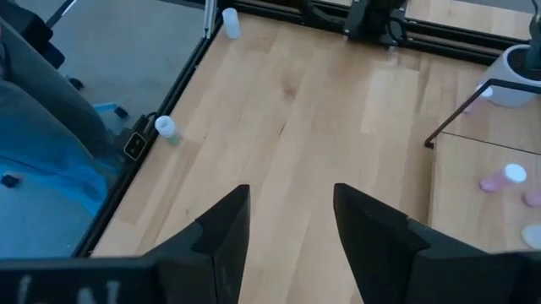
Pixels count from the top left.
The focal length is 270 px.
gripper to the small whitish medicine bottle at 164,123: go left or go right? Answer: left
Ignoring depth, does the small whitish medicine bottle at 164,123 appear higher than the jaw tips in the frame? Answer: yes
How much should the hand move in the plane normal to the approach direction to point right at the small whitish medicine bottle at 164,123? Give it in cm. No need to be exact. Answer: left by 20, down by 8
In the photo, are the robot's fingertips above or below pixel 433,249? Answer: above
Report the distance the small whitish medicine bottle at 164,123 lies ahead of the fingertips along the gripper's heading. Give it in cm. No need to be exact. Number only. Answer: 39
